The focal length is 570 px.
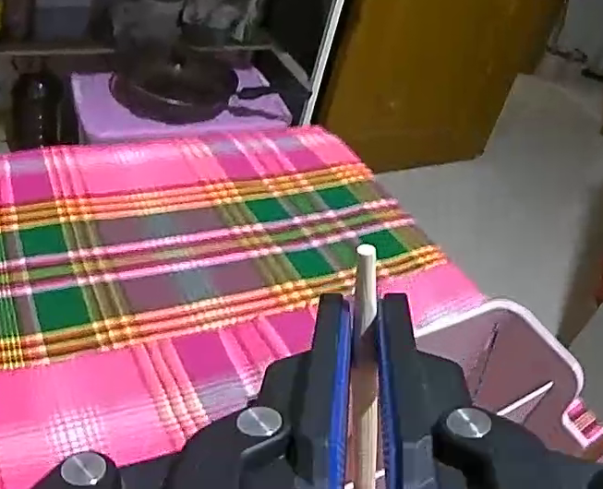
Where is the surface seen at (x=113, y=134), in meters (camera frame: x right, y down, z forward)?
(-0.428, -0.236, 1.212)

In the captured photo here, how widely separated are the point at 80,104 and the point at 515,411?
126.3 cm

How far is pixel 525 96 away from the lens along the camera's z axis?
9.404 ft

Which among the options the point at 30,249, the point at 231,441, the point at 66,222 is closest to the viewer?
the point at 231,441

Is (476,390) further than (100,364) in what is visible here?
No

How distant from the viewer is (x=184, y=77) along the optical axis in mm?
1304

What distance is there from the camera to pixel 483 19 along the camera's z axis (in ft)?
5.429

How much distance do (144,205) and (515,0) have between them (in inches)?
64.64

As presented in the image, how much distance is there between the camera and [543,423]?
27.0 cm

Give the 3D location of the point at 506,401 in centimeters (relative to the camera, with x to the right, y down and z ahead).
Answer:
(10.9, 8.9, 28.8)

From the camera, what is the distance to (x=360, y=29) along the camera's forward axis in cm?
144.7

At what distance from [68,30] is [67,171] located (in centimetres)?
101.5

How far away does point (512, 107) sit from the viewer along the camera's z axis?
8.902ft

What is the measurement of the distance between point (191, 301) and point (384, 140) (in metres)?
1.483

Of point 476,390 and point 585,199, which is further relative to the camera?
point 585,199

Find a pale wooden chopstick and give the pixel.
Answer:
[366,285]

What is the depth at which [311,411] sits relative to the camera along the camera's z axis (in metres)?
0.086

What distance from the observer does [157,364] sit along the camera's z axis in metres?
0.367
